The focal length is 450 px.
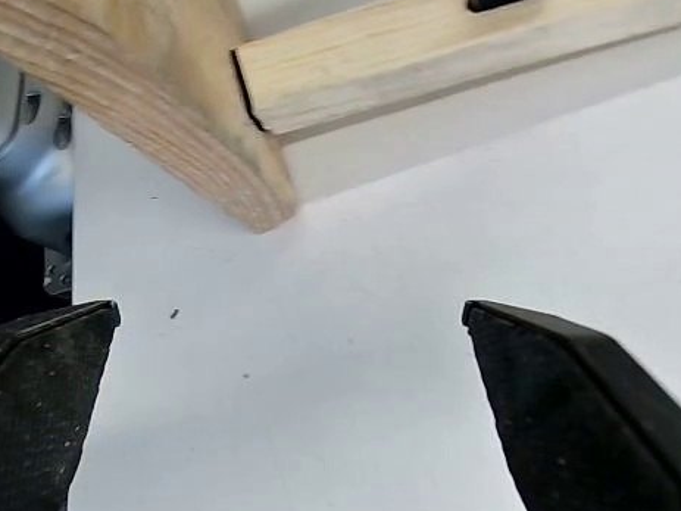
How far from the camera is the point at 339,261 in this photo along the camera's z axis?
18.0 cm

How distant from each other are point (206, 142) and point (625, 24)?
0.155m

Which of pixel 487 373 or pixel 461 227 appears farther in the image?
pixel 461 227

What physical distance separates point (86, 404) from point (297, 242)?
0.118 m

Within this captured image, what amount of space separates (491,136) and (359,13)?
72 mm

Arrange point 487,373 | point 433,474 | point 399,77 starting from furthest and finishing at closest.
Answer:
1. point 399,77
2. point 433,474
3. point 487,373

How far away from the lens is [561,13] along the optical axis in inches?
6.85

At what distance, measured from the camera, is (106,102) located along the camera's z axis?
0.399 ft

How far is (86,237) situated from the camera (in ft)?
0.769

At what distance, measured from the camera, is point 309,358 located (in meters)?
0.167

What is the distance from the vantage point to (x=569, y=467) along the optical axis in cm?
6.9

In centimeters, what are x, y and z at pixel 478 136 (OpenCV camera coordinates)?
(5.2, -4.5, 18.1)

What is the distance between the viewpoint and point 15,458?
5.9 cm

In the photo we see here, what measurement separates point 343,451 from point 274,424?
0.028 meters

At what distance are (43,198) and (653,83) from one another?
31.1 centimetres

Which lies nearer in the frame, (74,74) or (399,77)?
(74,74)

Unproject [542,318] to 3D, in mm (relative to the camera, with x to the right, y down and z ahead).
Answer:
(36, 12, 85)

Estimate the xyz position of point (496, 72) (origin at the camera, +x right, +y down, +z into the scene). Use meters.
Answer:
(0.060, -0.071, 0.187)

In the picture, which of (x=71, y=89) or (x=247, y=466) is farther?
(x=247, y=466)

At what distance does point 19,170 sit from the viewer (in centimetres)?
25.0

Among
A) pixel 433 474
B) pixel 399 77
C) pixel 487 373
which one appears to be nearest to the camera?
pixel 487 373

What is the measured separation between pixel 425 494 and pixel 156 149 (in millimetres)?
141

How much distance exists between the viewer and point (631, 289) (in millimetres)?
150
